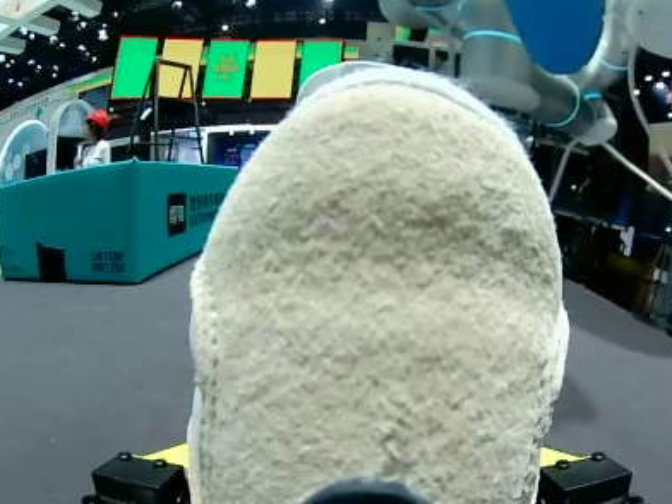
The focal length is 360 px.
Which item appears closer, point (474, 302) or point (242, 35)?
point (474, 302)

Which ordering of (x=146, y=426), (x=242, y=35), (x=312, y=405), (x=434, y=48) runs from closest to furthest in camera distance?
(x=312, y=405)
(x=146, y=426)
(x=434, y=48)
(x=242, y=35)

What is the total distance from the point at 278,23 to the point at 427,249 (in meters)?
6.98

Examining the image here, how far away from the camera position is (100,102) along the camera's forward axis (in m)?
5.17

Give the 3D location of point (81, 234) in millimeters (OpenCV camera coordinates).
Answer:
(-312, -36, 365)

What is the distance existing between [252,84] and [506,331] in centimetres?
658.7

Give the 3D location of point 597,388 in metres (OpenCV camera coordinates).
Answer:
(0.171, 0.084, 0.180)

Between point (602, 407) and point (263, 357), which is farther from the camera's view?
point (602, 407)

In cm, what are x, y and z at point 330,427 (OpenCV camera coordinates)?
(-0.1, 2.4, 4.6)

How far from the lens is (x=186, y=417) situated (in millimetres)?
154

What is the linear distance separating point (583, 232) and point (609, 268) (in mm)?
449

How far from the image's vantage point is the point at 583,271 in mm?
2426

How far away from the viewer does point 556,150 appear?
2.14m

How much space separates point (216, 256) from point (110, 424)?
0.15 metres

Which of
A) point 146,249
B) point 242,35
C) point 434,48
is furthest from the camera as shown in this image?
point 242,35

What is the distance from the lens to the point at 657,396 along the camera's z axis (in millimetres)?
161

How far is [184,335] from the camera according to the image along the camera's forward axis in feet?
0.82

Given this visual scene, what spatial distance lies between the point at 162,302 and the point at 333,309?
320mm

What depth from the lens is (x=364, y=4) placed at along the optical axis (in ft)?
17.97

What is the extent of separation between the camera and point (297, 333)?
50mm

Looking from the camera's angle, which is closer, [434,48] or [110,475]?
[110,475]

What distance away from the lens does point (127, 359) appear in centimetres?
20.6

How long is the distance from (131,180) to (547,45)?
15.64 inches
